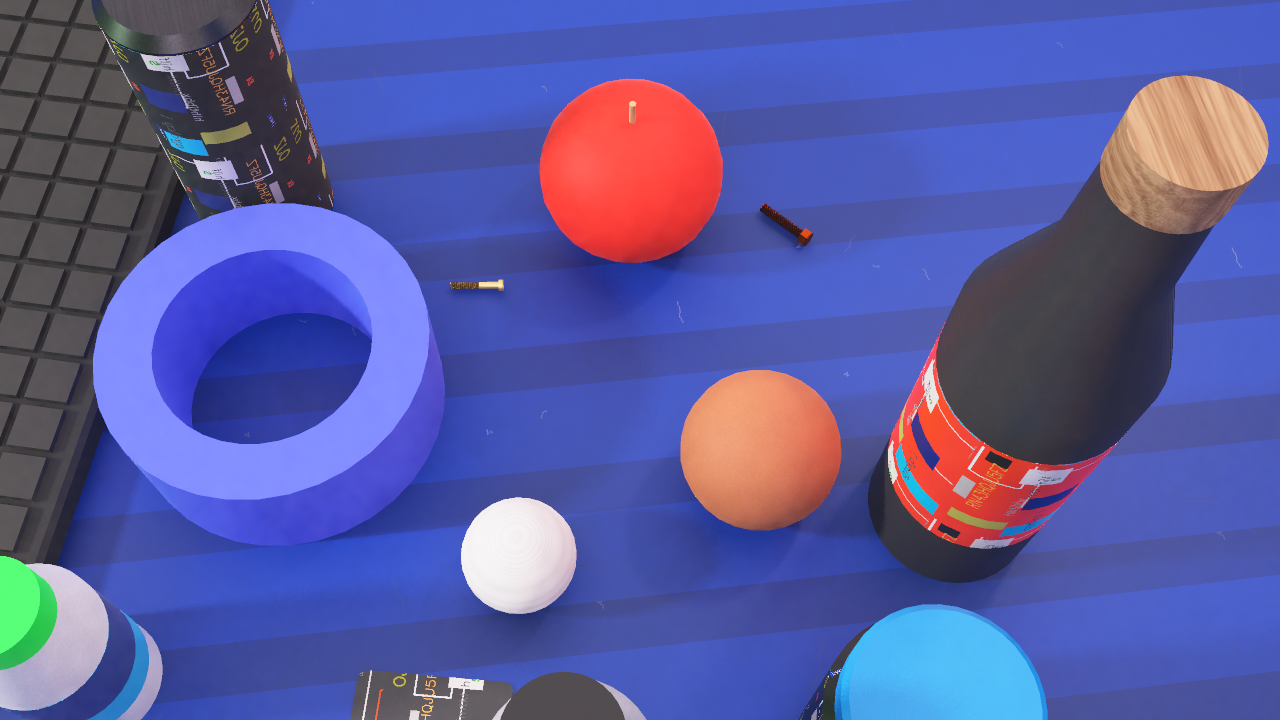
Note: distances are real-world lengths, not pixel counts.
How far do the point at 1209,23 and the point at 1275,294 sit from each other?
5.48 inches

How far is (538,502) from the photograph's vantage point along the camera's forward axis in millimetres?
453

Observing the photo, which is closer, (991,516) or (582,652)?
(991,516)

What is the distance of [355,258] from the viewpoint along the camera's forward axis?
1.553 feet

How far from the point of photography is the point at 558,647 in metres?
0.46

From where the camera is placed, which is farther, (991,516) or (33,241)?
(33,241)

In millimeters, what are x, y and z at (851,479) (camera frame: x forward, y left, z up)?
(491, -79, -45)

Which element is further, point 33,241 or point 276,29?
point 33,241

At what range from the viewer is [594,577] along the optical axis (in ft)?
1.55

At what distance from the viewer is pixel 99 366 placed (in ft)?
1.49

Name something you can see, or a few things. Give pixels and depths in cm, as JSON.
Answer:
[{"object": "bottle", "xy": [1061, 339], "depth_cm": 33.1}]

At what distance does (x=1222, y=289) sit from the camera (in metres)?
0.53

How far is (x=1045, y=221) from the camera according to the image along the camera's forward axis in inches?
21.36

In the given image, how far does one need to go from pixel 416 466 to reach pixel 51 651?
0.14 metres

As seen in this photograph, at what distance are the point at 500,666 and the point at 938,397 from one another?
18.2 cm

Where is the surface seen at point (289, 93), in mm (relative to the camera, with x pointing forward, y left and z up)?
(464, 124, 94)

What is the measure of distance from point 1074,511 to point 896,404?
76 millimetres

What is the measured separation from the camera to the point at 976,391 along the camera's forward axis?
0.36m
